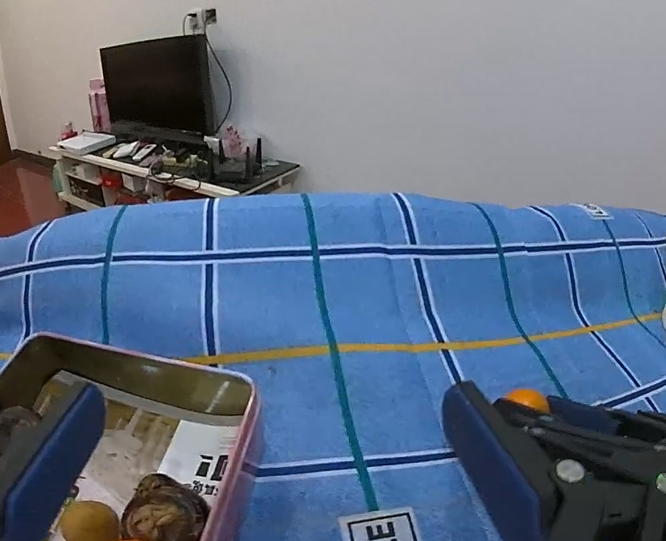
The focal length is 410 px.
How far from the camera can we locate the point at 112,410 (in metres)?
0.21

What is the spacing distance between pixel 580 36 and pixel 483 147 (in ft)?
1.63

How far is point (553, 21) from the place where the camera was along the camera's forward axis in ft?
2.92

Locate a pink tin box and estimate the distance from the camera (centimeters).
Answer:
(217, 514), 13.2 centimeters

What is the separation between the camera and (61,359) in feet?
0.68

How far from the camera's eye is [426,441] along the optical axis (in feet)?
0.70

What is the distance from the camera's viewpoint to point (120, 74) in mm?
1616

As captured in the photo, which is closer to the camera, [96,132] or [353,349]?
[353,349]

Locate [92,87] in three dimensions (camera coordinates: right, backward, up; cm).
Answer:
(-134.8, -186.7, 107.1)

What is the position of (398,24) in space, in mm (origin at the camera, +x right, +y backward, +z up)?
(236, -1127, 783)

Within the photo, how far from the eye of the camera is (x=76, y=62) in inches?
77.54

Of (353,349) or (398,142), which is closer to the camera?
(353,349)

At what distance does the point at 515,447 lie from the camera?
0.08m

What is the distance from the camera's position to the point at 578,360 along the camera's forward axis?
269 mm

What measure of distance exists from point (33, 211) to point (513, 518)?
2.91m

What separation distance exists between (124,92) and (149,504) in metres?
2.04

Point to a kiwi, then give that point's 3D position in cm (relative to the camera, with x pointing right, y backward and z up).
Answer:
(89,525), at (-10.3, -13.0, -11.5)

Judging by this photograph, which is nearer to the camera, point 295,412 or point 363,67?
point 295,412

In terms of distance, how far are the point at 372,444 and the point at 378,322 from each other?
0.09 metres
